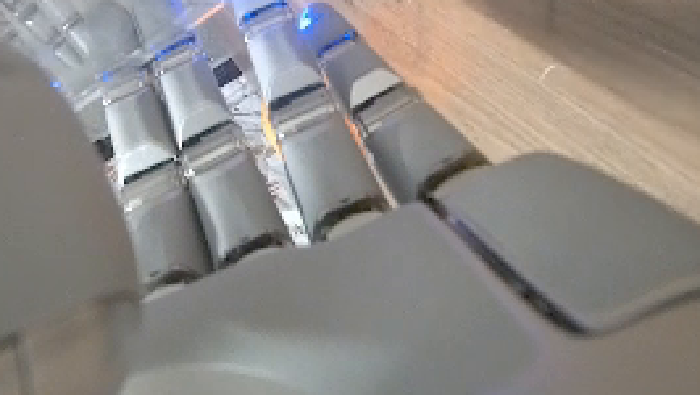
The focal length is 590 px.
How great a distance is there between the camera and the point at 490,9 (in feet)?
0.697

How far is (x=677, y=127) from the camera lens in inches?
6.80

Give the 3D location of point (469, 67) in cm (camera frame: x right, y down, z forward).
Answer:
(4.7, -5.0, 24.9)

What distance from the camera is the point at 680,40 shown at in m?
0.154

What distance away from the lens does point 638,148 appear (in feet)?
0.628

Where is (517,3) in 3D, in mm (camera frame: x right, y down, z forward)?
(52, -58, 197)

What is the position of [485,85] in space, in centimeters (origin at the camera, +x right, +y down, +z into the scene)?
(5.2, -4.3, 24.7)

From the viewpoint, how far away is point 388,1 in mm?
278

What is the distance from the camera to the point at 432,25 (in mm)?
256

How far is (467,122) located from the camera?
282 mm

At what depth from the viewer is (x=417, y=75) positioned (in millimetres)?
299

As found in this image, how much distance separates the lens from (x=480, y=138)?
0.279 m
